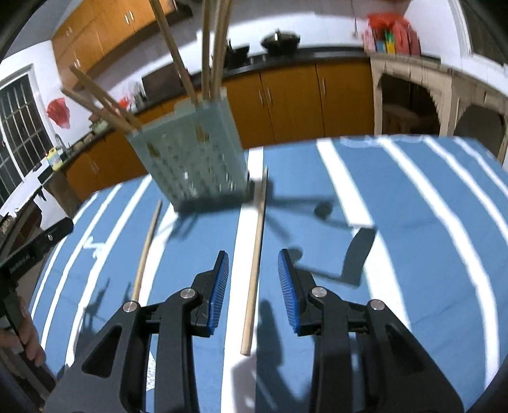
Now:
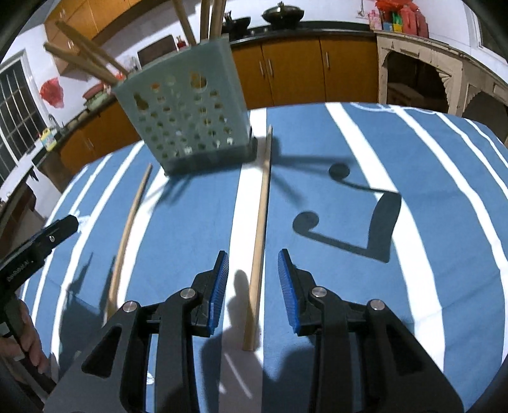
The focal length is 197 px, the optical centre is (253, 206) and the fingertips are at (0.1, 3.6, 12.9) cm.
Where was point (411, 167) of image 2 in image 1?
[391, 200]
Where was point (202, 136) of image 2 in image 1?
[206, 181]
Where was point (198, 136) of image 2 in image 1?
[204, 181]
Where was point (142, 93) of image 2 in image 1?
[154, 144]
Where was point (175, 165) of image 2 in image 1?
[183, 204]
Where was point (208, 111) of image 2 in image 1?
[211, 161]
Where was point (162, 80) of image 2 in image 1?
[171, 133]
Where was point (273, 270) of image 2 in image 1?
[268, 287]
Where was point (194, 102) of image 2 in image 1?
[199, 153]
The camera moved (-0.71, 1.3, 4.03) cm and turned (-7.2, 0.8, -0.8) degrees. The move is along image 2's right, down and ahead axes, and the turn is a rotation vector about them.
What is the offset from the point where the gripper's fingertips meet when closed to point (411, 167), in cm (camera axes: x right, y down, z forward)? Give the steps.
Same point in image 1: (391, 200)
Lens distortion: too large to triangulate
Depth ≈ 16.5 cm
Right of the camera ≈ 17.8 cm
Down from the camera ≈ -4.4 cm
Offset = (right, down, depth) − fingertips = (17.8, -4.4, 16.5) − (0.1, 3.6, 12.9) = (17.7, -8.0, 3.6) cm
Is that point where the fingertips would close? no
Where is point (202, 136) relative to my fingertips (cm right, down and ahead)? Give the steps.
Same point in image 1: (206, 181)
Lens distortion: too large to triangulate
Depth ≈ 20.1 cm
Right of the camera ≈ -5.7 cm
Down from the camera ≈ -7.7 cm
Offset = (right, down, depth) − fingertips = (-5.7, -7.7, 20.1) − (0.1, 3.6, 12.9) = (-5.8, -11.3, 7.2) cm
Is that point where the fingertips would close? no
